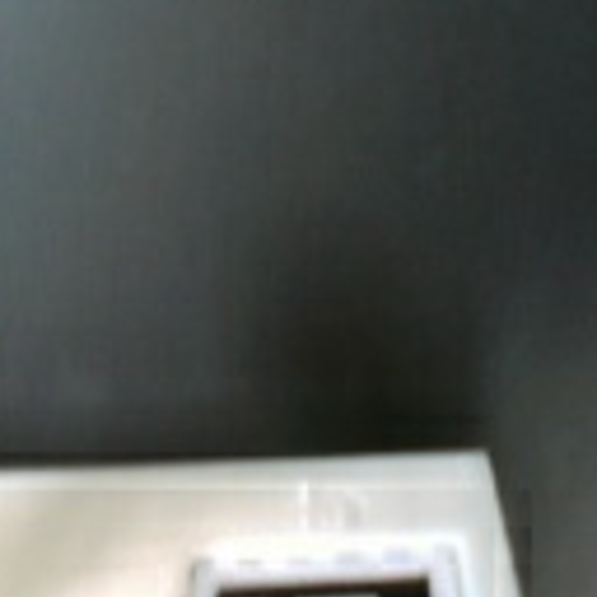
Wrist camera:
Checking: how far is pixel <249, 384> from my camera right now?
(A) 3.4 centimetres
(B) 18.7 centimetres
(C) 10.5 centimetres
(D) 5.9 centimetres
=> C
How far into the scene is pixel <72, 67>, counting from the camera?
(A) 5.3 centimetres
(B) 10.2 centimetres
=> B
what is distance of pixel <53, 268> to the camera
(A) 19.3 centimetres
(B) 10.6 centimetres
=> B
Camera distance of pixel <16, 39>?
(A) 21.8 centimetres
(B) 10.2 centimetres
=> B
Where along the depth axis is pixel <380, 254>, counting from the camera?
(A) 10.1 centimetres
(B) 17.6 centimetres
=> A
How far is pixel <445, 333> from where the picture was taken?
(A) 5.7 centimetres
(B) 10.1 centimetres
=> B
Report the point-to-point distance between pixel <380, 254> and pixel <403, 272>.
=> 0.4 centimetres
Tell me how far into the scene pixel <403, 272> sits, measured from the camera.
(A) 22.5 centimetres
(B) 10.1 centimetres
(C) 33.7 centimetres
(D) 15.1 centimetres
=> B
